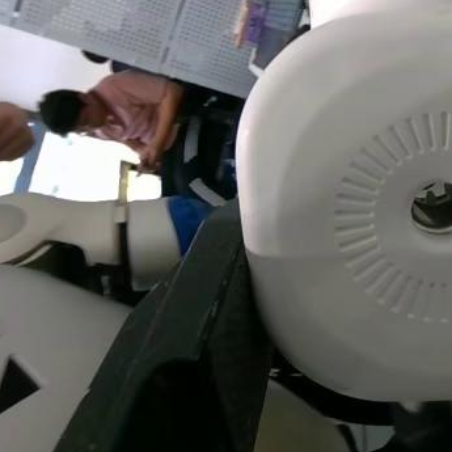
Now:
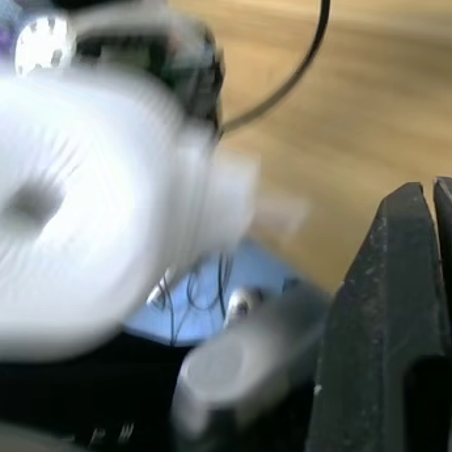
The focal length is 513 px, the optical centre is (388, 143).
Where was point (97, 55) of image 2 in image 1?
hidden
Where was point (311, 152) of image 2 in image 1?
out of view
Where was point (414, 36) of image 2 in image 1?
out of view
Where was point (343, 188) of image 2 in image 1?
out of view
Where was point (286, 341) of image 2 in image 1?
out of view
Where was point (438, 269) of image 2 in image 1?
on the gripper
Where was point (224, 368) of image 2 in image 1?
hidden
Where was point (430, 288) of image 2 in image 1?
on the gripper
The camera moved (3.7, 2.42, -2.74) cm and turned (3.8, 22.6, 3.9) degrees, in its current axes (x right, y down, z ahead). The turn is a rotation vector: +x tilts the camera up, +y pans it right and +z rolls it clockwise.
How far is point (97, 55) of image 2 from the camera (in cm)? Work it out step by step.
In image 1: hidden, so can't triangulate
Estimated depth ≈ 20.8 cm
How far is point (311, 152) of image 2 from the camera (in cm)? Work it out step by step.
In image 1: out of view, so can't triangulate
Estimated depth ≈ 48.3 cm
